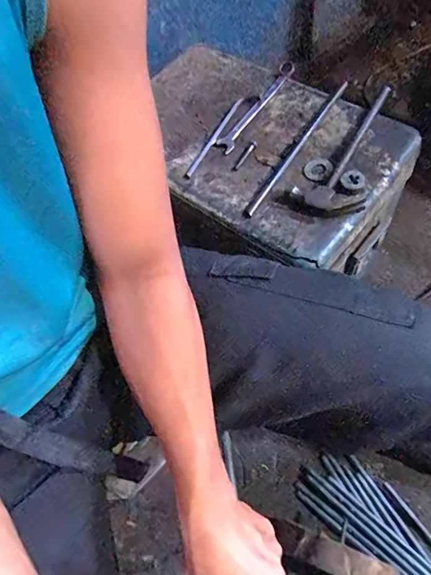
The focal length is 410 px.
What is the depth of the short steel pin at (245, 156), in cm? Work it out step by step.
Opposite edges: (255, 141), (232, 170)
True size ≈ 5.9 cm
Size in pixels = √((255 - 232)² + (170 - 141)²) = 37 px
Distance = focal length × true size / size in pixels = 410 × 5.9 / 37 = 65.4 cm
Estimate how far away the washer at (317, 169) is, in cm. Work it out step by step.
Opposite edges: (302, 169), (332, 169)
True size ≈ 4.8 cm
Size in pixels = 332 - 302 = 30 px
Distance = focal length × true size / size in pixels = 410 × 4.8 / 30 = 65.6 cm
